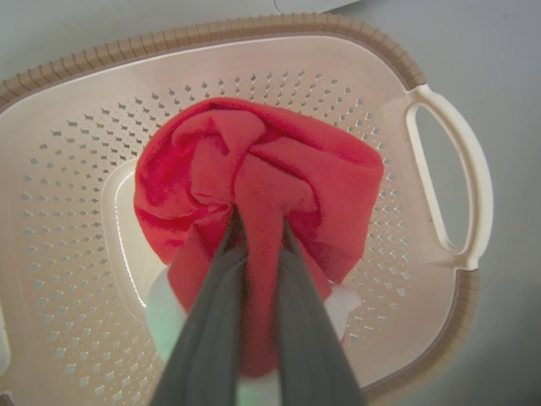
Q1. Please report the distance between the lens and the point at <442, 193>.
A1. 33.5 cm.

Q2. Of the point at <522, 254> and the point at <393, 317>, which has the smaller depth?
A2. The point at <393, 317>.

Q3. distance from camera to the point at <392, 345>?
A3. 19.0 cm.

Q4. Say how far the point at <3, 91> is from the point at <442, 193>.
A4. 41.3 cm.

